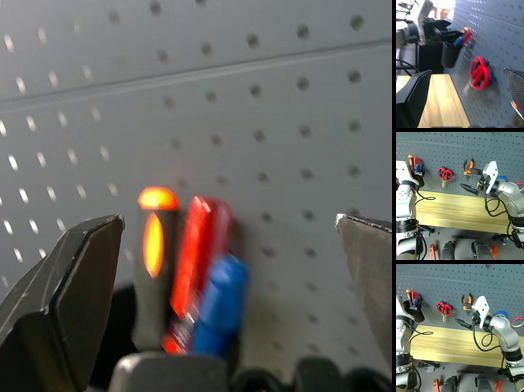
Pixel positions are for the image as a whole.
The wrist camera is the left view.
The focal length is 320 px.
Q1. How much distance lies between the orange-and-black screwdriver located at (153, 244) and the surface at (366, 48), point to point? Answer in mm.
A1. Looks like 151 mm.

Q2. Roughly how far is the surface at (159, 290) from the surface at (254, 152) in the actual scene? Answer in mm.
A2. Approximately 96 mm.

Q3. Find the depth of the orange-and-black screwdriver located at (153, 244). Answer in mm.
A3. 191 mm or so.

Q4. What is the distance between the camera and the surface at (46, 343)? Answer in mm.
A4. About 64 mm.

